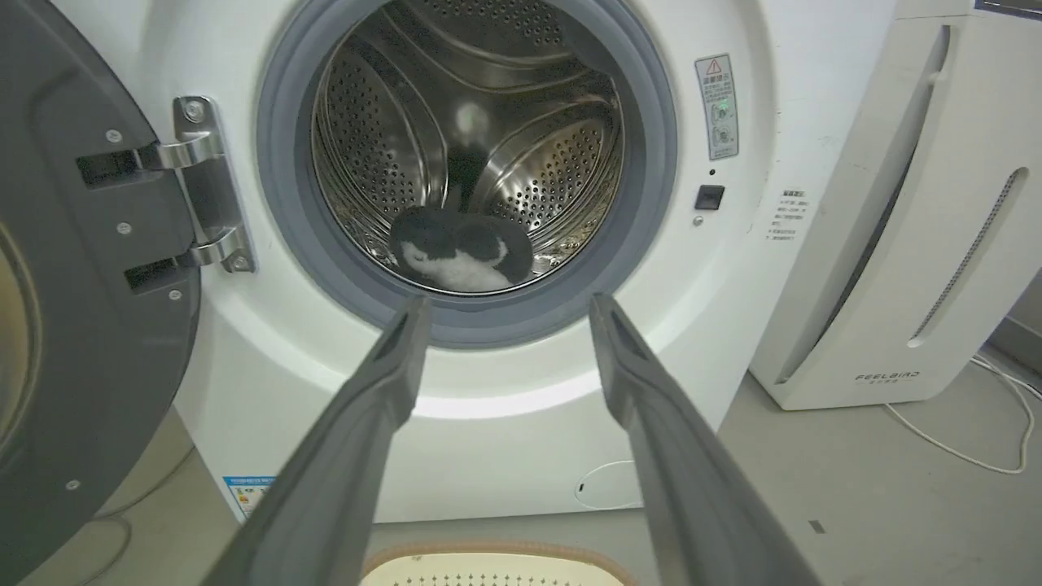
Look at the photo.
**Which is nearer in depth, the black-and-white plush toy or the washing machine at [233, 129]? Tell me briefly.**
I'd say the washing machine.

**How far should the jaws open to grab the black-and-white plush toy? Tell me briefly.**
Best guess: 0.091 metres.

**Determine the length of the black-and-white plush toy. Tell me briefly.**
It's about 0.166 metres long.

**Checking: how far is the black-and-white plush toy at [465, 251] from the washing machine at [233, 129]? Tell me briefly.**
My estimate is 0.245 metres.

